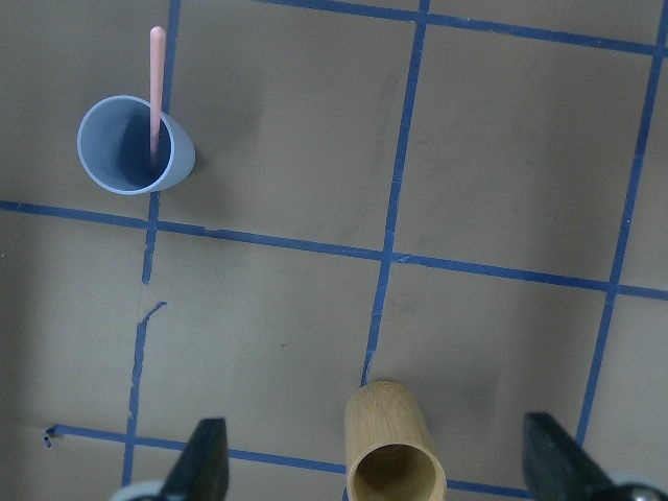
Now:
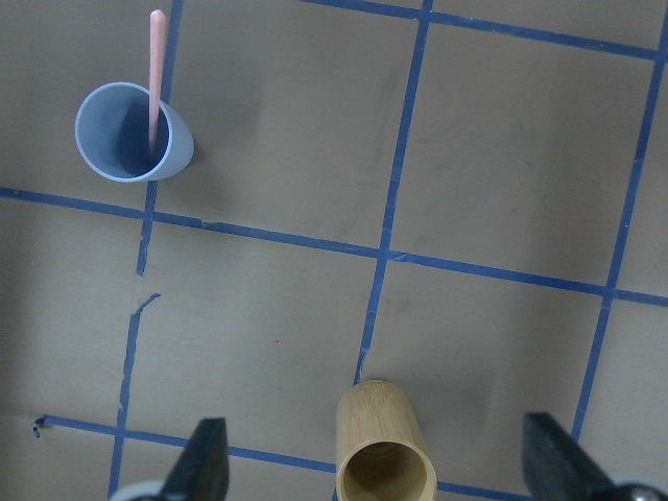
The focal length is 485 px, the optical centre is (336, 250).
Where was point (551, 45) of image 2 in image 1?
[549, 43]
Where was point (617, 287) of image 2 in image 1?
[620, 282]
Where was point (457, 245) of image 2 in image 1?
[460, 246]
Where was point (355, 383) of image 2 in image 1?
[362, 385]
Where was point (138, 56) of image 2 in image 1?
[136, 66]
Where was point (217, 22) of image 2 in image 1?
[215, 30]
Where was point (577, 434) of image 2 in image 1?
[584, 431]
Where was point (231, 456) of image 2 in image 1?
[242, 460]
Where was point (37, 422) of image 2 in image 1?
[47, 431]
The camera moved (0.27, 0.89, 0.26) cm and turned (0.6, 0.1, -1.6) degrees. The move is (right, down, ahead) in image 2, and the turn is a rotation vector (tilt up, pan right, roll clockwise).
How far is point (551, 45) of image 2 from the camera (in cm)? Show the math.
Same point in image 1: (549, 43)
Lens distortion: small
With the camera's turn undone = (549, 43) rotated by (-0.6, -0.1, 1.6) degrees = (553, 55)
Parallax in y = 55 - 45 = 10 px
Pixels from centre = 55 - 250 = -195 px
Depth = (focal length * move down - pixels from centre * move ahead) / parallax = (485 * 0.89 - (-195) * 0.26) / 10 = (431.65 - (-50.7)) / 10 = 482.35 / 10 = 48.2 cm
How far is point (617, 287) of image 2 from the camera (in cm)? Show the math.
Same point in image 1: (620, 282)
Lens distortion: small
With the camera's turn undone = (620, 282) rotated by (-0.6, -0.1, 1.6) degrees = (618, 295)
Parallax in y = 295 - 287 = 8 px, too small to triangulate
Depth ~ 49.8 cm
